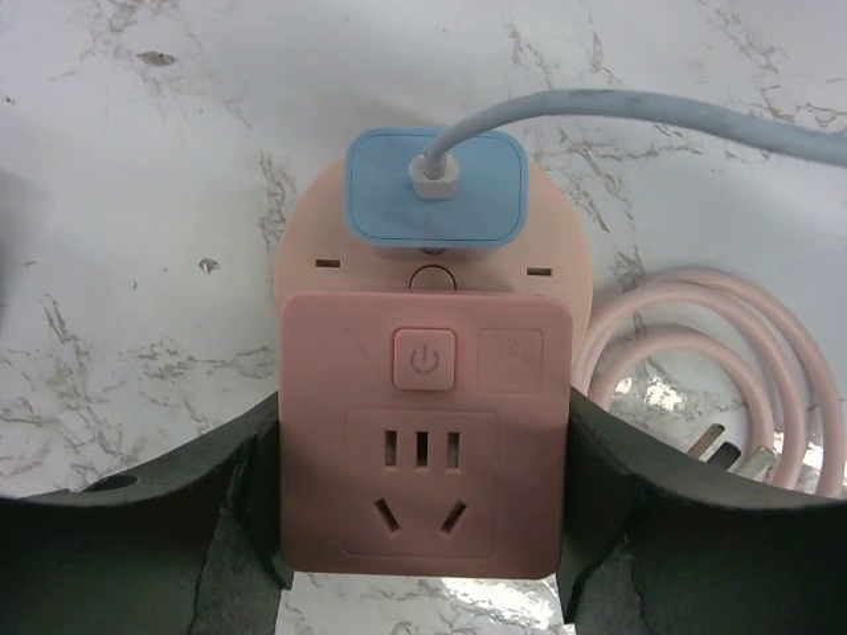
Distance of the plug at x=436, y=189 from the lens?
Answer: 11.5 centimeters
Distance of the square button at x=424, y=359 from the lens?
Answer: 10.2 centimeters
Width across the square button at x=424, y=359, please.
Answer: 1.2 centimeters
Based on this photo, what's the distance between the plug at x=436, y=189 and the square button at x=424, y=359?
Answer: 3.9 centimeters
